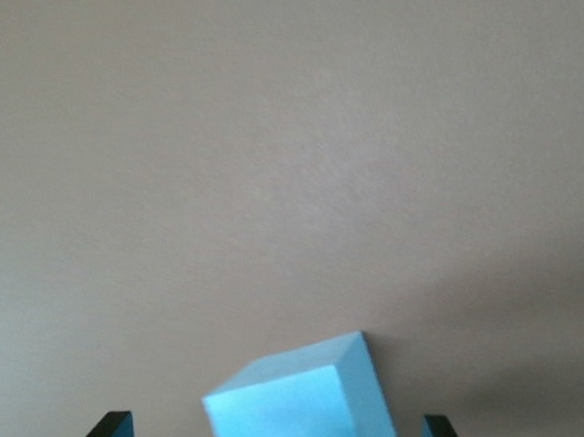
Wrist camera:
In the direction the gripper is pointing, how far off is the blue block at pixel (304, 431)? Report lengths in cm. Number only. 2.9
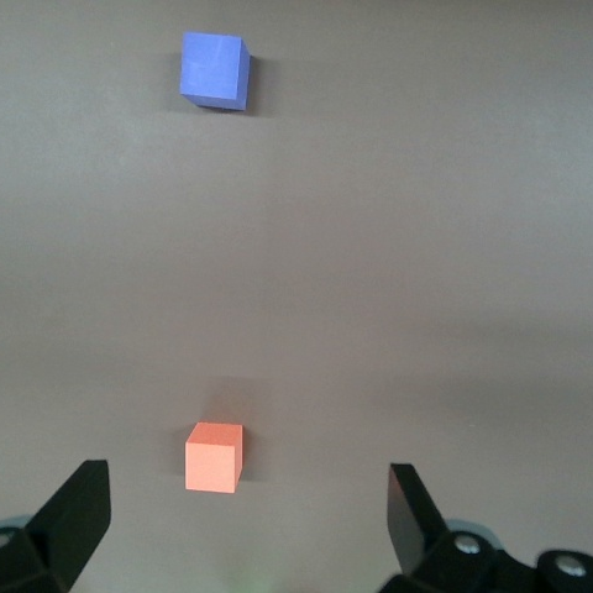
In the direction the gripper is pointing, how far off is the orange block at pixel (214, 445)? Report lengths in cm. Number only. 39.7
